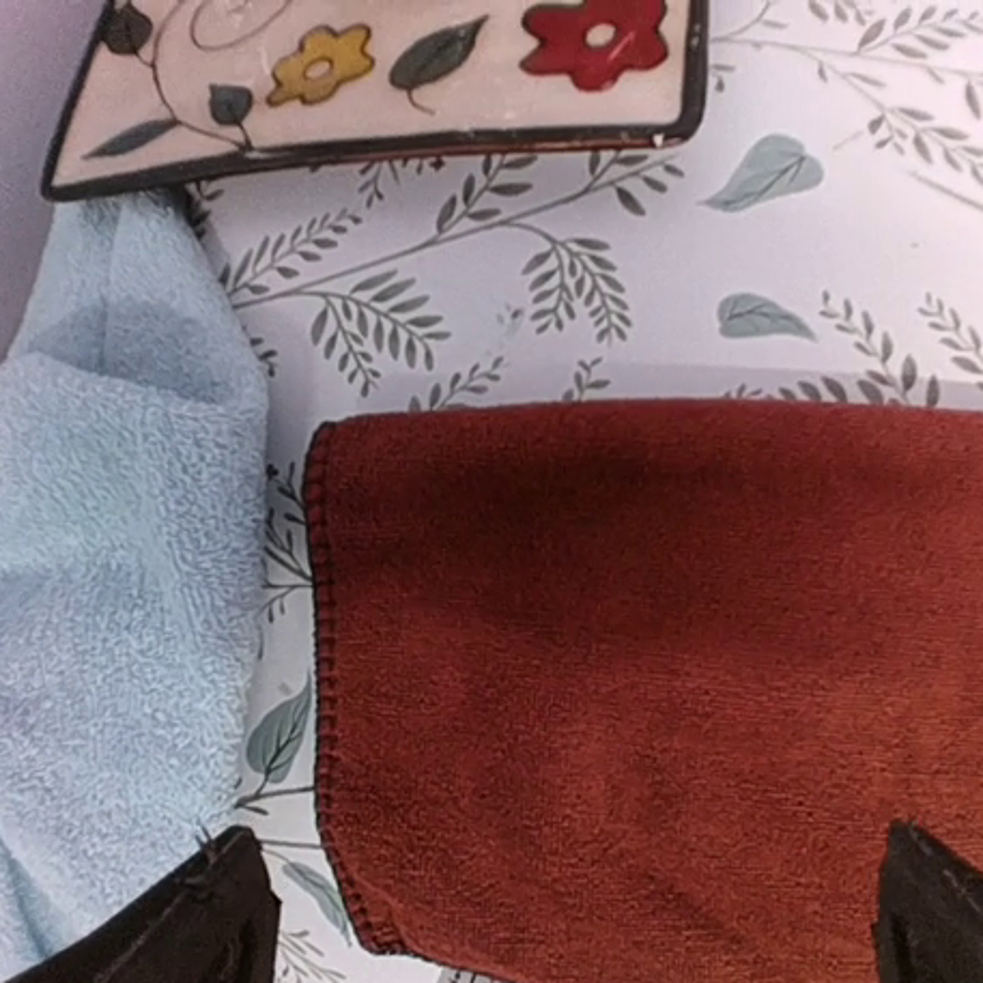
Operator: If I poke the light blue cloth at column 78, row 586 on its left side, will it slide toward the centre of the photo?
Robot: Yes.
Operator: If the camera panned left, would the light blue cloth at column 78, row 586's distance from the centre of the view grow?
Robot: No.
